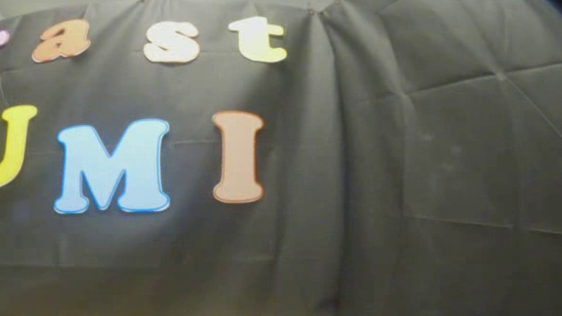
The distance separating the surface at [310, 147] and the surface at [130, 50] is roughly 0.668 meters.
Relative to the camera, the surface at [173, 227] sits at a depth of 0.753 meters.
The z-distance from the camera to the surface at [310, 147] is 0.946 meters.
